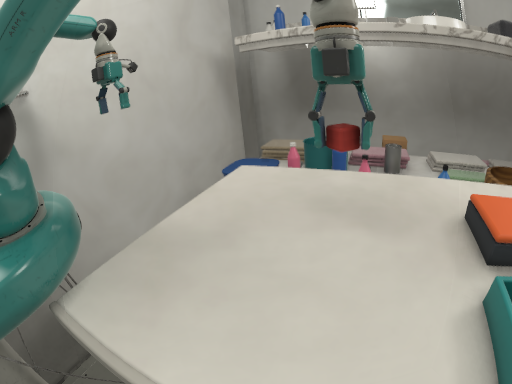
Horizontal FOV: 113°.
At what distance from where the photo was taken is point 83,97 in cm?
88.8

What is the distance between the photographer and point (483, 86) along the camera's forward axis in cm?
161.9

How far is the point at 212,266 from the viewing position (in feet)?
1.200

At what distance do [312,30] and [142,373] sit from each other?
1.633 metres

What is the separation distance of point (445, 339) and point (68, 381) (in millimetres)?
1202

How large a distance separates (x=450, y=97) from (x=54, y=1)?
2721 millimetres

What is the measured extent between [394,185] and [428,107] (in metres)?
2.073

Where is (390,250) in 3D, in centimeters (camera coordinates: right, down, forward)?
(20.3, 8.8, 34.7)

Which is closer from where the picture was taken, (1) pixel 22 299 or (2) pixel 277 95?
(1) pixel 22 299

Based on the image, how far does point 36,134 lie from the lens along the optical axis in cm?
71.9

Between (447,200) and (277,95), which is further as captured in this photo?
(277,95)

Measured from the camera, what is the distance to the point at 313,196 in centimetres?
55.0

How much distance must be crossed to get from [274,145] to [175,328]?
1602mm

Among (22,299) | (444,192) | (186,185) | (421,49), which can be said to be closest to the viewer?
(22,299)

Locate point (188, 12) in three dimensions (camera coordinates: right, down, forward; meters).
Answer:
(-0.443, -1.179, 1.377)

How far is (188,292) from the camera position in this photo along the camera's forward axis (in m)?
0.317

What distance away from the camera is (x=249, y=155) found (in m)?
2.740

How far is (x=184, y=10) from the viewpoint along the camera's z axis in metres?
1.340

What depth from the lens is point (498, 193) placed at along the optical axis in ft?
1.453

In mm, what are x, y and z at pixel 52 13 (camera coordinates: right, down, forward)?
(-222, -195, 171)

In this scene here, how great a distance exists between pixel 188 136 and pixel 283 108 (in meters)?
1.369

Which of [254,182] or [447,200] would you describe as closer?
[447,200]

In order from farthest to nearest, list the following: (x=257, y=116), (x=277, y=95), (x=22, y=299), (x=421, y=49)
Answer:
(x=257, y=116) → (x=277, y=95) → (x=421, y=49) → (x=22, y=299)
